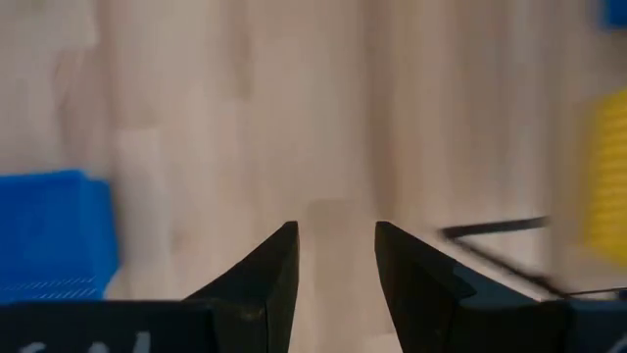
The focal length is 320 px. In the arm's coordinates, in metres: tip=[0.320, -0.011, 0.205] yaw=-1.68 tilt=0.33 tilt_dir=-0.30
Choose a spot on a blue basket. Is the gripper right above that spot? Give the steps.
Blue basket: at (57, 233)
Where the gripper would land: (307, 190)
Error right in the image ≈ -0.244 m
Error up in the image ≈ -0.042 m
Image right, in the arm's axes = (cos(yaw), sin(yaw)) = (cos(-1.68), sin(-1.68)) = (-0.109, -0.994)
Image up, in the arm's axes = (-sin(yaw), cos(yaw)) = (0.994, -0.109)
Move = error right * image right + error up * image up = -0.244 * (-0.109, -0.994) + (-0.042) * (0.994, -0.109) = (-0.015, 0.247) m
Goal = tip + move = (0.320, -0.011) + (-0.015, 0.247) = (0.305, 0.236) m
Distance to move = sqrt((-0.015)^2 + 0.247^2) = 0.247 m
Lined up (within 0.02 m)? 0.247 >= 0.02, so no
